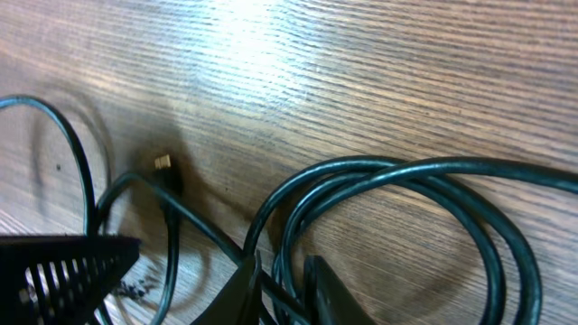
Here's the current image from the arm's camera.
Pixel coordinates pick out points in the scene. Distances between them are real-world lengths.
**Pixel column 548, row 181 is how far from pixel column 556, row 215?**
around 0.5 in

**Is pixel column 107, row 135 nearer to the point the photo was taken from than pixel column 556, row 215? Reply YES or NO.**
NO

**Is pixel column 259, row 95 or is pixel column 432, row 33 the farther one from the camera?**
pixel column 259, row 95

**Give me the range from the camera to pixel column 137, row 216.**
around 6.9 in

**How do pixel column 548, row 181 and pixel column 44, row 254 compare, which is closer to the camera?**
pixel column 548, row 181

